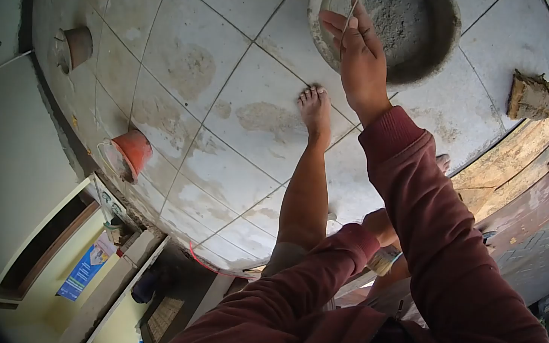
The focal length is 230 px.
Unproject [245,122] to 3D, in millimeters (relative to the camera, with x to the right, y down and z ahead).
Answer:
(-99, -164, 777)

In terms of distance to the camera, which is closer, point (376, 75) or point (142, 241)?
point (376, 75)

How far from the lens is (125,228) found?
2049 mm

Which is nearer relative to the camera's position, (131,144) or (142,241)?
(131,144)

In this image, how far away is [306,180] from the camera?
1.784 ft

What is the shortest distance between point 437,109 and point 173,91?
0.921 meters

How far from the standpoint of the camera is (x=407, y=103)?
554 millimetres

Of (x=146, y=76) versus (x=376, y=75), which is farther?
(x=146, y=76)

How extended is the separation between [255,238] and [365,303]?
3.095 ft

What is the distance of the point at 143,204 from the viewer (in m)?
1.629

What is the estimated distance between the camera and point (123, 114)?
3.403ft

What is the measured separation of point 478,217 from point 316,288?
1009mm

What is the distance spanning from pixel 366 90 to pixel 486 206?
1.029m

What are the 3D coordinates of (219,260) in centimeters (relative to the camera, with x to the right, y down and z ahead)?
(-48.2, 78.8, 187.4)

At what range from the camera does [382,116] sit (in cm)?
21.5

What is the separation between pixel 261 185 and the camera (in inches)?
38.54

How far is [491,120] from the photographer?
1.555ft

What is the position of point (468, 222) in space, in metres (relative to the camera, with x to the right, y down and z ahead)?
(0.206, 0.068, 0.183)

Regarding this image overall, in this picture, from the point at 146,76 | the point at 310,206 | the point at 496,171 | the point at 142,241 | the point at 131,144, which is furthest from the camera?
the point at 142,241

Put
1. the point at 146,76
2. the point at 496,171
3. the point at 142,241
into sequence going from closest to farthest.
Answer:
the point at 496,171 < the point at 146,76 < the point at 142,241

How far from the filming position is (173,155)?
3.453ft

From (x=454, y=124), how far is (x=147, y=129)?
129.2cm

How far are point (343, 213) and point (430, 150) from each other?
771mm
